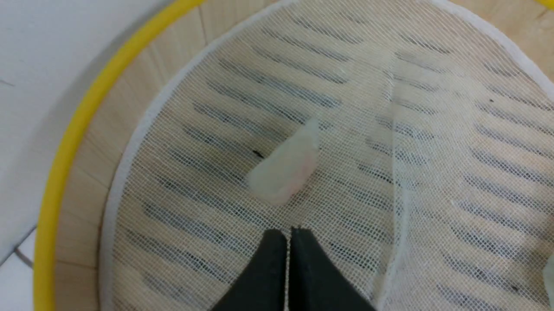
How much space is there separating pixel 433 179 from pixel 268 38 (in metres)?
0.11

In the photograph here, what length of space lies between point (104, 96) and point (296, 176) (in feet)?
0.29

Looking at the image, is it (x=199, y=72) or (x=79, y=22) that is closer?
(x=79, y=22)

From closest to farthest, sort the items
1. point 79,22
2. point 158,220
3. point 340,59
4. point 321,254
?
point 321,254 → point 79,22 → point 158,220 → point 340,59

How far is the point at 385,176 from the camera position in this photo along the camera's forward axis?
18.8 cm

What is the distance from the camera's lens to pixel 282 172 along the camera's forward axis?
0.610ft

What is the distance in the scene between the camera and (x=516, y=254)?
173 millimetres

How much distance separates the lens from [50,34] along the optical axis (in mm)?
134

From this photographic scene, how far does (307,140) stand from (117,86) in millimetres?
88

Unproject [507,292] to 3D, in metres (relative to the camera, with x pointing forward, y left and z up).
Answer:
(0.165, -0.096, -0.056)

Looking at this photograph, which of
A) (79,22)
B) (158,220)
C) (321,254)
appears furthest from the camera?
(158,220)

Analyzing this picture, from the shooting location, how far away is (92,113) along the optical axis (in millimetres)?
152

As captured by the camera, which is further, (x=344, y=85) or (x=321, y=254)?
(x=344, y=85)

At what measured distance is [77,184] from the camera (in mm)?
150

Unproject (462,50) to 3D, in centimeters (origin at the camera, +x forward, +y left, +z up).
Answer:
(20.5, -9.6, 5.8)

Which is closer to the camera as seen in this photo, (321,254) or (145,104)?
(321,254)

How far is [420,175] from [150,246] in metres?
0.13

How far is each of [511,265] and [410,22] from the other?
5.02 inches

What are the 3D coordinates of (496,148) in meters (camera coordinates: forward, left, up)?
(0.195, -0.108, 0.006)

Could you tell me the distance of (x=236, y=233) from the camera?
0.17 meters

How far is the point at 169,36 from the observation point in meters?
0.17

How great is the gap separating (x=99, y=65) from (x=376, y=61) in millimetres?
136

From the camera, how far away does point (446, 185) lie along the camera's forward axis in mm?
185
